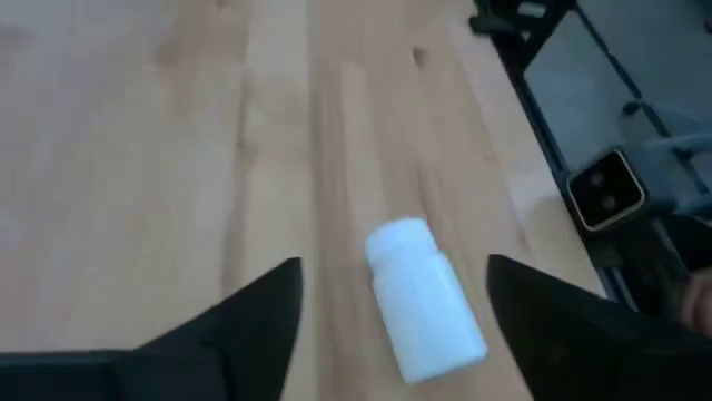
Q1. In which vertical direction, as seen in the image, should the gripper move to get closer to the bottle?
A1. Down

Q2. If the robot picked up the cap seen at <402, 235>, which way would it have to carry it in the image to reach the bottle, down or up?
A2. Down

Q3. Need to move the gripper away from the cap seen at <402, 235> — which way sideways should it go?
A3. Left

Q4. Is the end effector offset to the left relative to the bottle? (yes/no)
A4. Yes

